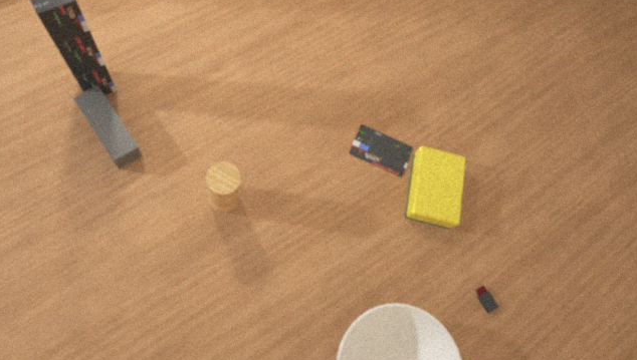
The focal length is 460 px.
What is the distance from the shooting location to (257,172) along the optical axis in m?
0.638

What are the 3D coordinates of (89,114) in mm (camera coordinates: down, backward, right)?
(-87, -581, -304)

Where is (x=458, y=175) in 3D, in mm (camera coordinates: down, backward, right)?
(-6, -664, 196)

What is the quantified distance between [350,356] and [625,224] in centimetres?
47.4

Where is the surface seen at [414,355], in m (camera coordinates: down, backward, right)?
(0.226, -0.600, 0.122)

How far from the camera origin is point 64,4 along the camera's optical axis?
1.478ft

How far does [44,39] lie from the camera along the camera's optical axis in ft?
2.084

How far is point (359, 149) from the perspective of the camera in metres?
0.680

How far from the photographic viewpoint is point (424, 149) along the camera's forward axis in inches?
26.22

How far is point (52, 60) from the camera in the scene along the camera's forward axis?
2.061 ft

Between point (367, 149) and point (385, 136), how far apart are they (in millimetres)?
37

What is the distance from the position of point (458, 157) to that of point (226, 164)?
0.337 m

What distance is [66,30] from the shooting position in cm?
48.2

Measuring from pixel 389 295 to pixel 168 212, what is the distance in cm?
31.7

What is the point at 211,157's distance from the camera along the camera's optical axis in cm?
63.1

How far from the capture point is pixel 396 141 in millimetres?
696
